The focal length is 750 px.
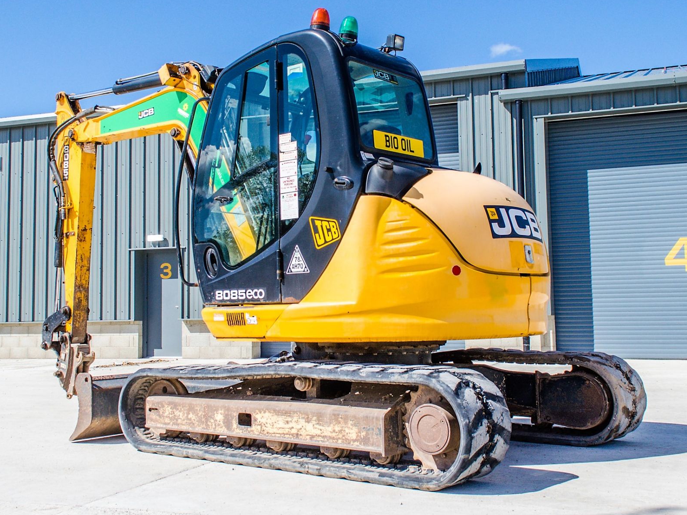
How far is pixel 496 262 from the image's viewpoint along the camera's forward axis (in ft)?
17.2

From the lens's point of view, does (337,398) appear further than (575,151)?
No

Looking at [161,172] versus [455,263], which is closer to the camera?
[455,263]

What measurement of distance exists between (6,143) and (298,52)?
53.7 feet

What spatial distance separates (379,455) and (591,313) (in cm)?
1200

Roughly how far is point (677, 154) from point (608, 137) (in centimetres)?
138

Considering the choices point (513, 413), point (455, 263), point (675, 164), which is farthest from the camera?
point (675, 164)

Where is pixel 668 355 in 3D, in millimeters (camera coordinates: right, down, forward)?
(6577, 1975, 15532)

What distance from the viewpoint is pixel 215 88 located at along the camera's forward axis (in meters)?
6.28

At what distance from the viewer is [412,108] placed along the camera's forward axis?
245 inches

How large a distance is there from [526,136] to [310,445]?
12.2 metres

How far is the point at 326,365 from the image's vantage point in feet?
17.1

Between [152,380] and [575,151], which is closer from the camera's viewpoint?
[152,380]

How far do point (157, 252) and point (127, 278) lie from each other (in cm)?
96

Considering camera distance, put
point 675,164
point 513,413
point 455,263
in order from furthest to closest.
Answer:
1. point 675,164
2. point 513,413
3. point 455,263

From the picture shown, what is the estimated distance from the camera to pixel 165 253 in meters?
18.1

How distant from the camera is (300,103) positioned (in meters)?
5.63

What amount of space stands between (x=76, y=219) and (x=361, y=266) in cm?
389

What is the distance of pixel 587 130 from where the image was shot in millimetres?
16131

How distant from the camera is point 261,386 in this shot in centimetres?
606

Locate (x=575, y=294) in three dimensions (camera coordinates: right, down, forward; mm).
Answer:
(4867, 768, 16053)

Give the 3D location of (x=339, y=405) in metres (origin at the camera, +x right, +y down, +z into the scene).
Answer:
(-0.03, 1.00, 5.11)

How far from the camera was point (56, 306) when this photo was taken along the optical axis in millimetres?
7940
